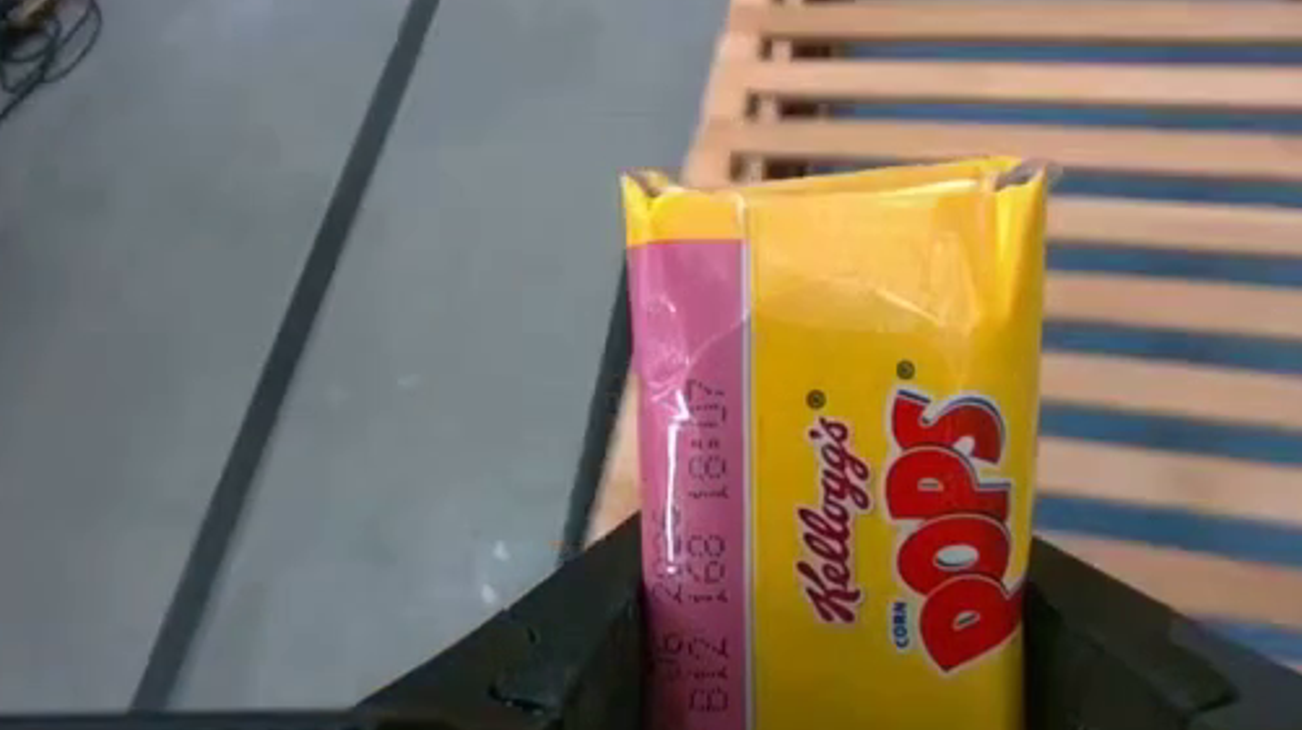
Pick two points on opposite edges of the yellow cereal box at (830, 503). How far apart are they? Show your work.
Actual size ≈ 3.6 cm
Endpoints: (643, 503), (1030, 503)
Size in pixels = 1030 − 643 = 387 px
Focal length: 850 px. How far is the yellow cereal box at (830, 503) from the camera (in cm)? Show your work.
Depth = focal length × actual size / size in pixels = 850 × 3.6 / 387 = 7.9 cm
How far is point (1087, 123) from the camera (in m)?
0.286
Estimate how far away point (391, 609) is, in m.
1.381
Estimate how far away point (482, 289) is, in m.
1.579
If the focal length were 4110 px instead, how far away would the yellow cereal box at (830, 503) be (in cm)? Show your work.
Depth = focal length × actual size / size in pixels = 4110 × 3.6 / 387 = 38.2 cm
